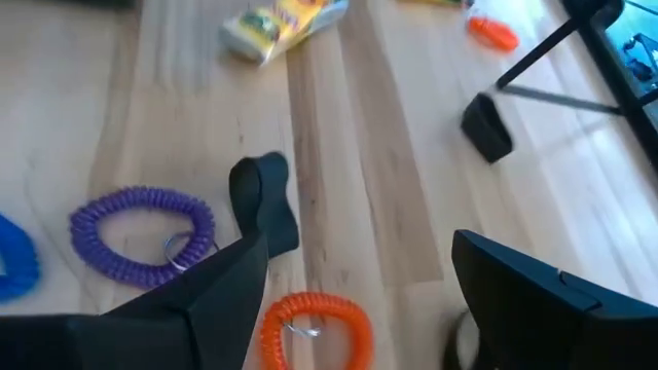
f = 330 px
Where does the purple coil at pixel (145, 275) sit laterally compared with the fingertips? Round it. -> Left: 9 cm
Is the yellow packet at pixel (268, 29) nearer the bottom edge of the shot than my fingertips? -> No
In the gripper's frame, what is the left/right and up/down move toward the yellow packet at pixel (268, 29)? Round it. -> Left: 5 cm / up: 7 cm
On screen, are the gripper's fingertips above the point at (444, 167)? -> No
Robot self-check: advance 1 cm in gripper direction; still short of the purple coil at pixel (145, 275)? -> Yes
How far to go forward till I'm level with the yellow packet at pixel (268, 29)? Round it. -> 13 cm
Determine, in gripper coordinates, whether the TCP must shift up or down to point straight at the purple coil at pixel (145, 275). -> Down
